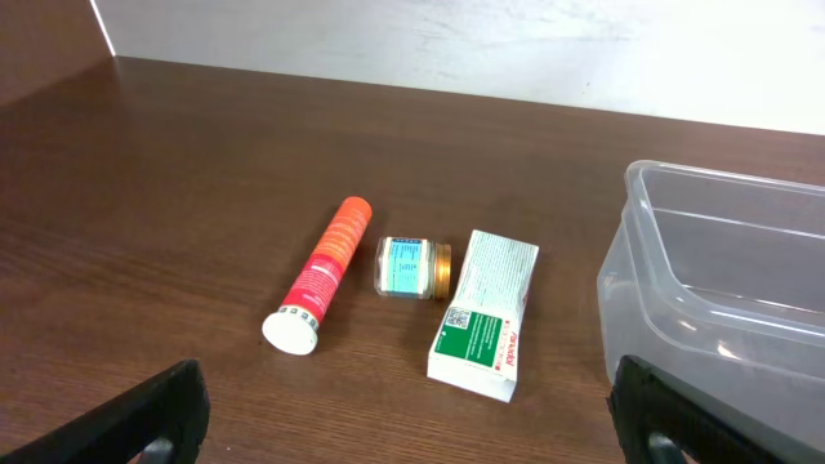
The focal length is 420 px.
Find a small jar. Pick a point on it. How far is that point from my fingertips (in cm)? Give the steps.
Where the fingertips would meet: at (409, 380), depth ~ 9.5 cm
Small jar: at (410, 258), depth ~ 28.4 cm
Forward = object depth - fingertip depth = 28.4 - 9.5 = 18.9 cm
Right of the fingertips ~ -0.1 cm
Down from the fingertips ~ -1.6 cm
Straight-line distance = sqrt(forward**2 + right**2 + down**2) = sqrt(18.9**2 + (-0.1)**2 + (-1.6)**2) = 19.0 cm
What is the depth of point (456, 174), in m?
0.436
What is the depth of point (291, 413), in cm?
23.9
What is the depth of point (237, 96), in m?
0.548
